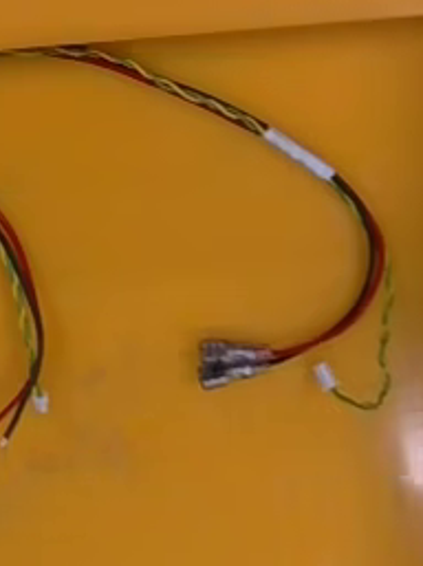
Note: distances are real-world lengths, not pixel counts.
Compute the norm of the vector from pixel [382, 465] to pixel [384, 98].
0.127 m.
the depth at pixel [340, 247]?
0.274 m.
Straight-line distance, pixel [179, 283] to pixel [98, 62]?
0.072 m.
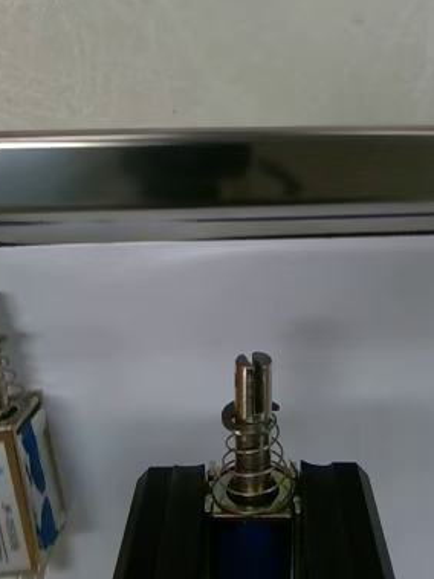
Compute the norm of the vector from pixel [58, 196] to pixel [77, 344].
0.045 m.
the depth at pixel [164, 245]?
0.122 m.
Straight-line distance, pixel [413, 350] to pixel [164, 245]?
0.059 m.
